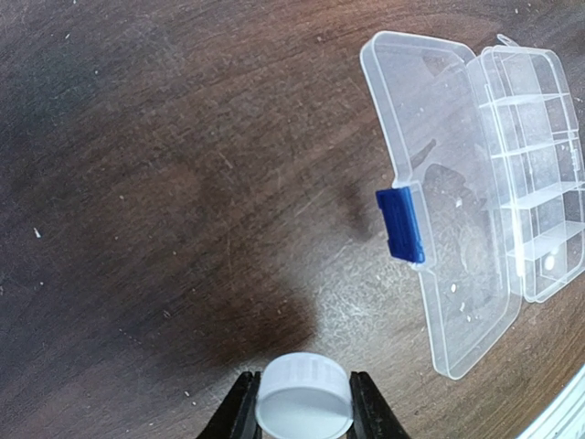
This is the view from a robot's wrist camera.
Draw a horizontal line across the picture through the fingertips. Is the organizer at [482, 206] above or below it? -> above
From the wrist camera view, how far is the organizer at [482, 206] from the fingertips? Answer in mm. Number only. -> 111
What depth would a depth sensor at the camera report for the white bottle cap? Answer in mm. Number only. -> 74
